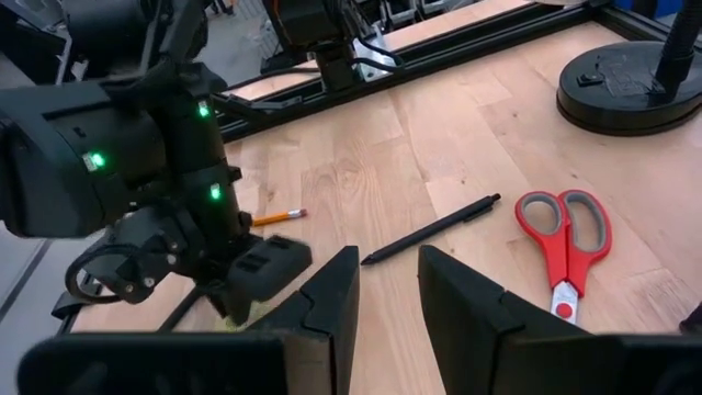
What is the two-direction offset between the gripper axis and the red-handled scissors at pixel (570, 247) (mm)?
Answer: Move the gripper 161mm right and 77mm down.
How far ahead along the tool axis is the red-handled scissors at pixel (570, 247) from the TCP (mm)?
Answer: 151mm along the approach axis.
